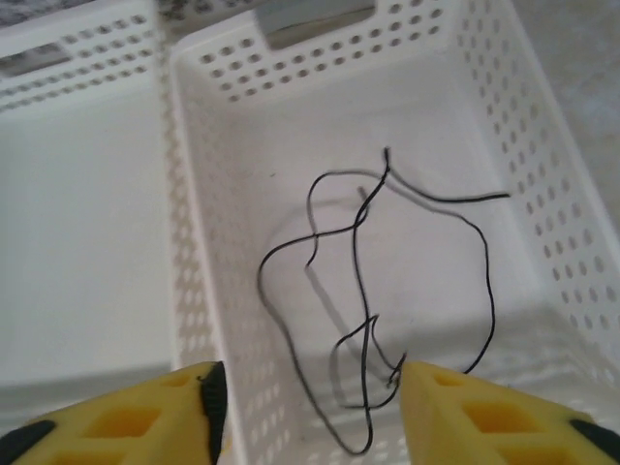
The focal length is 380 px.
Query: Camera-to-surface at x=239, y=323 range? A rough figure will do.
Result: 232 mm
Query: Camera-to-surface at x=381, y=351 range? A rough figure will do.
Result: 266 mm
Query: Camera-to-surface at x=92, y=181 range? A rough figure will do.
Result: 339 mm
Query: Camera-to-surface at x=45, y=42 range? A rough figure will do.
Result: 290 mm
Query: Camera-to-surface at x=300, y=122 range? A rough figure will do.
Result: 309 mm
Query: Camera-to-surface at x=279, y=409 range? A rough figure will do.
Result: 251 mm
Query: Find the distance between the surface at x=581, y=260 and the camera. A rough figure will do.
Result: 205 mm
Query: Measure the surface at x=45, y=42 to the surface at x=279, y=409, straight line. A rough figure will do.
Result: 324 mm
